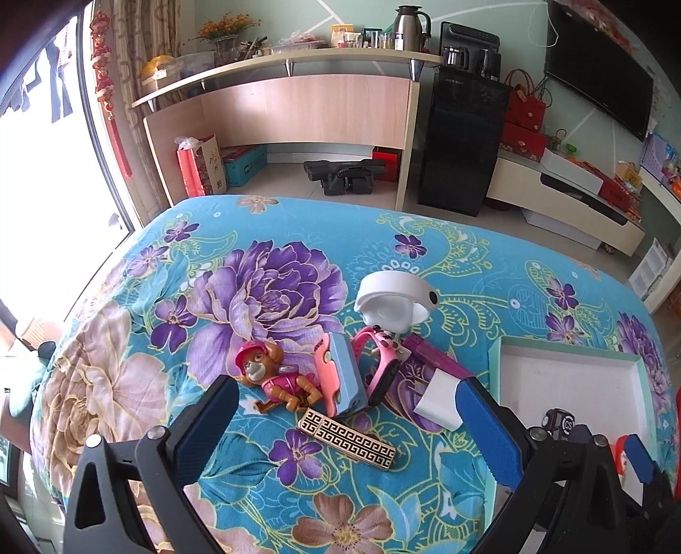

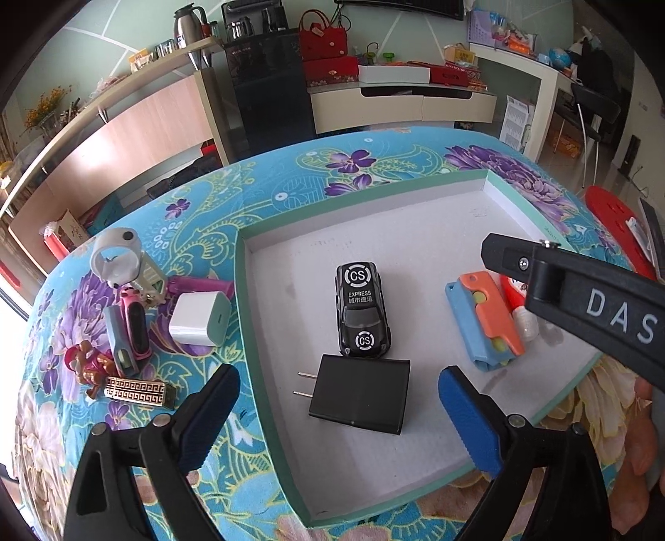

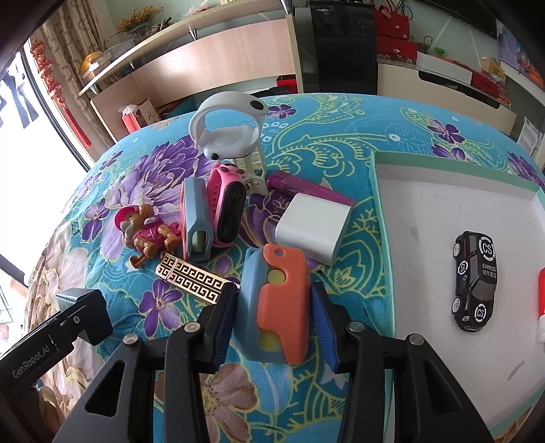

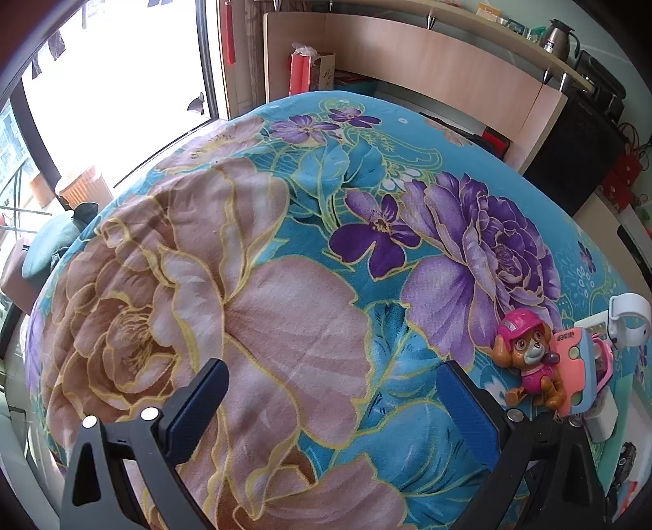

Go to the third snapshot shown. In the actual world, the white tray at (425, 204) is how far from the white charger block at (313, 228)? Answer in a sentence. distance from the white tray at (425, 204) to the white charger block at (313, 228) is roughly 4.4 inches
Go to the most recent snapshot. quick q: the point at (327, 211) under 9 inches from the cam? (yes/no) Yes
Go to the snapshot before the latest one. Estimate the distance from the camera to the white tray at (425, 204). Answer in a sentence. The camera is separated from the white tray at (425, 204) by 5.8 inches.
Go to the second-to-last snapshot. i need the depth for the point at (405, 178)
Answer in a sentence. Relative to the camera, the point at (405, 178) sits at a depth of 6.4 inches.
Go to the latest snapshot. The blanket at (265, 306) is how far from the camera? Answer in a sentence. The depth at the blanket at (265, 306) is 5.6 inches.
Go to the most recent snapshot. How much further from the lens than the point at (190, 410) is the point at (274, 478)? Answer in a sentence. Depth-wise, the point at (274, 478) exceeds the point at (190, 410) by 1.2 inches.
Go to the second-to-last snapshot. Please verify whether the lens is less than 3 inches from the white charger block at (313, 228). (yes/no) No
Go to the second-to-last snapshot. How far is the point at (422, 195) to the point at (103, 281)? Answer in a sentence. The distance separating the point at (422, 195) and the point at (103, 281) is roughly 13.0 inches.
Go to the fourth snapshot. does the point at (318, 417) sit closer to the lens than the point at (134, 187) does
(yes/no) Yes
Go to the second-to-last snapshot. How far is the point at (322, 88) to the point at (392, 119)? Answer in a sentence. The direct distance between the point at (322, 88) and the point at (392, 119) works out to 38.9 inches.
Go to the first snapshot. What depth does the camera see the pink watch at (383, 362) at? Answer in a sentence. The pink watch at (383, 362) appears at a camera distance of 7.8 inches.
